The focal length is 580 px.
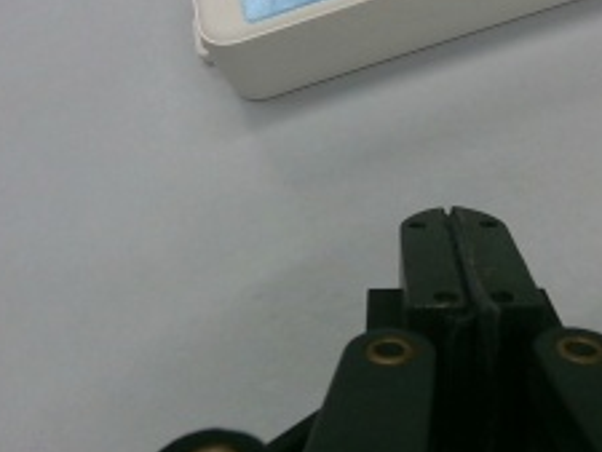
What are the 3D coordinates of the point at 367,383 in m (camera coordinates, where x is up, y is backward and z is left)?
(-0.018, -0.067, -0.008)

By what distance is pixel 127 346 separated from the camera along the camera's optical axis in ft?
0.578

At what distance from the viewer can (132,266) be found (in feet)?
0.614

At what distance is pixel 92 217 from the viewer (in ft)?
0.655

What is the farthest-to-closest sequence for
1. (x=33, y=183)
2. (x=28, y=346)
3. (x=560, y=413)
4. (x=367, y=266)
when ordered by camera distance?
(x=33, y=183) → (x=28, y=346) → (x=367, y=266) → (x=560, y=413)

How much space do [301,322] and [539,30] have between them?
121mm

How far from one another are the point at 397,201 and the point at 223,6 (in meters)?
0.079

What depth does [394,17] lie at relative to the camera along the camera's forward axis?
17.3cm

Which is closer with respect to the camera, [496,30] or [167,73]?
[496,30]

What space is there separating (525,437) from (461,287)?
0.073 feet

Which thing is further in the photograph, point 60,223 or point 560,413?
point 60,223

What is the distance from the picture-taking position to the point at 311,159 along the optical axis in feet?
0.608

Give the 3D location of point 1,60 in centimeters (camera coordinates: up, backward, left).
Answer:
(6.5, -24.7, 11.4)

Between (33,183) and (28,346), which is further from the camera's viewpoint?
(33,183)

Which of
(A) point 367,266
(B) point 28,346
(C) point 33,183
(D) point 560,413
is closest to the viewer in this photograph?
(D) point 560,413

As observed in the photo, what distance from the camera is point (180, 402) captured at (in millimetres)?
165

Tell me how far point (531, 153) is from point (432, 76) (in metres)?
0.043

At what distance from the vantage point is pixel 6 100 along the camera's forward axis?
0.236m

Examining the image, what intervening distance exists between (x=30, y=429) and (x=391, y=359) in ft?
0.452

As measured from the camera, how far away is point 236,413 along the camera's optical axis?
15.9 centimetres

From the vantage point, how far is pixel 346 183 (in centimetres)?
17.8

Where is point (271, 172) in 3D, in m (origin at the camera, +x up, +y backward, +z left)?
(0.017, -0.187, 0.008)

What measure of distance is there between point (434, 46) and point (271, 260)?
89mm
